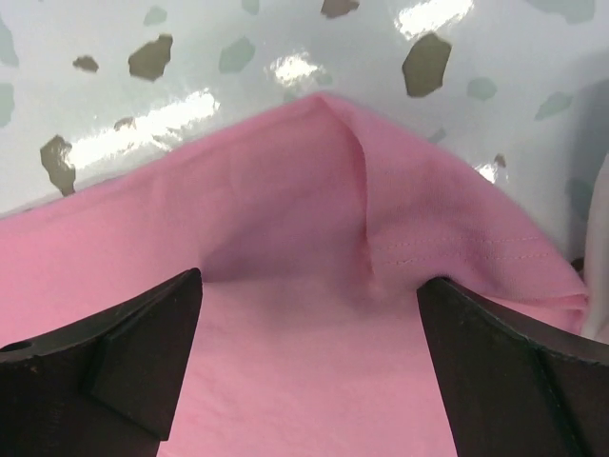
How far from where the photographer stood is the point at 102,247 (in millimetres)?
159

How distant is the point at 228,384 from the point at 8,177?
12.9 centimetres

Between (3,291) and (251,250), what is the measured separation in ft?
0.416

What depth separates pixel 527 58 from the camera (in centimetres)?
11.6

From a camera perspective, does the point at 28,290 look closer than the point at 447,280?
No

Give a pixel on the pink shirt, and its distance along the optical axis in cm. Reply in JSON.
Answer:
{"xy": [314, 333], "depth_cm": 16.2}

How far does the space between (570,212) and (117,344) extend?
0.497ft

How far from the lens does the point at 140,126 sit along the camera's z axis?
13.6cm

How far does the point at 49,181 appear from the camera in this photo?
148 millimetres

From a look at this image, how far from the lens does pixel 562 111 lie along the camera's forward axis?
12.1cm

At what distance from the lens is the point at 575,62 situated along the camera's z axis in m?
0.115

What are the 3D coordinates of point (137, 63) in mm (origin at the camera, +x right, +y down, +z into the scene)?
(-60, -58, 127)

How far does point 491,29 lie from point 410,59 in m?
0.025

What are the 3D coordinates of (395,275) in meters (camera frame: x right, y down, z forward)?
(0.032, 0.016, 0.143)

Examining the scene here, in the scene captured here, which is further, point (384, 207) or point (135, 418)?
point (384, 207)

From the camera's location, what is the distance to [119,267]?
162mm

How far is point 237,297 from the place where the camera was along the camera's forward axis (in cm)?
15.8

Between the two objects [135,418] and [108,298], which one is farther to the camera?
[108,298]
